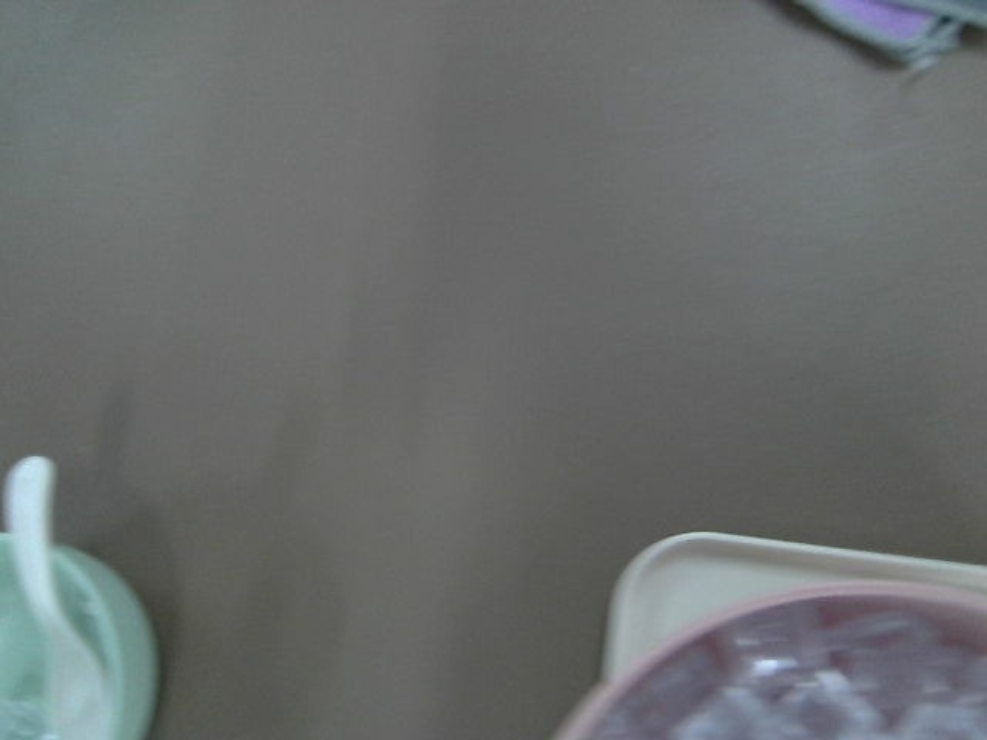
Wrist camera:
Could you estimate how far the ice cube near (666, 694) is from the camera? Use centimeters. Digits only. 24.5
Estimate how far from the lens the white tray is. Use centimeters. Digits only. 30.3
